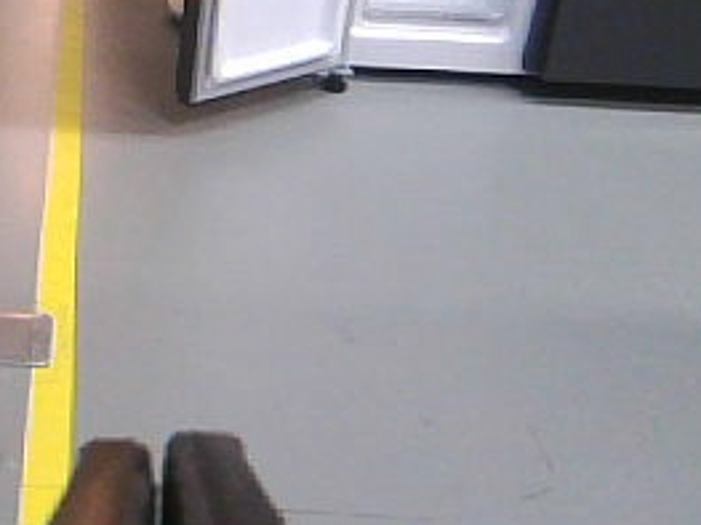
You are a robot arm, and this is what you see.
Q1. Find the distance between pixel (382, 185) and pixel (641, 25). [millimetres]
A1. Around 680 mm, point to point.

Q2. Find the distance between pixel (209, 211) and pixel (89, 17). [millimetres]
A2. Around 835 mm, point to point.

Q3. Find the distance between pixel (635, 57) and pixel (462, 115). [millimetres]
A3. Around 358 mm, point to point.

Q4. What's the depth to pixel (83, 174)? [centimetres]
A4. That's 210.8 cm.

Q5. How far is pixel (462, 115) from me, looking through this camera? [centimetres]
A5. Around 251.4 cm.

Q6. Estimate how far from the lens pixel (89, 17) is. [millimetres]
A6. About 2696 mm.

